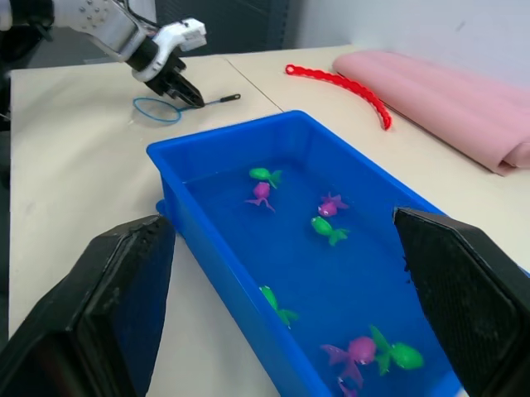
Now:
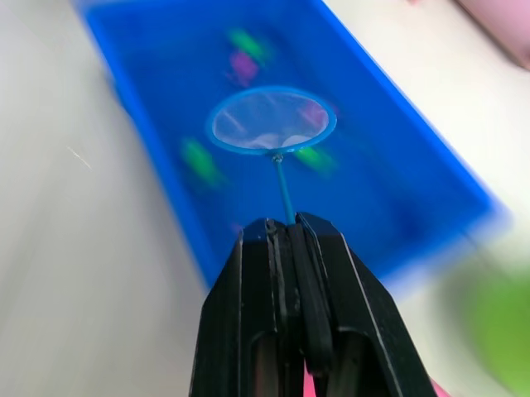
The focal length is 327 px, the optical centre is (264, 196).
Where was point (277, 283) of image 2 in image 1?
on the gripper
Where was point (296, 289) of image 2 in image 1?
on the gripper
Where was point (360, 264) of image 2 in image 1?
on the gripper
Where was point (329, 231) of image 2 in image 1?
on the gripper
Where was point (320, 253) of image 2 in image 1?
on the gripper
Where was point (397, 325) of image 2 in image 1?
on the gripper
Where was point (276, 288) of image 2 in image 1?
on the gripper
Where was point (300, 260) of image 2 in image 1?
on the gripper
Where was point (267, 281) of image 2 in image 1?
on the gripper
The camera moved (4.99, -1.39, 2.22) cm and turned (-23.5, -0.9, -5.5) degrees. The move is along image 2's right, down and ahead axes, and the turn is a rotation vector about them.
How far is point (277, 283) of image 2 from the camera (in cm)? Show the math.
Same point in image 1: it moves with the camera, so can't triangulate
Depth ≈ 6.3 cm
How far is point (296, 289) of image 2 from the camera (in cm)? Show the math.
Same point in image 1: it moves with the camera, so can't triangulate
Depth ≈ 6.3 cm
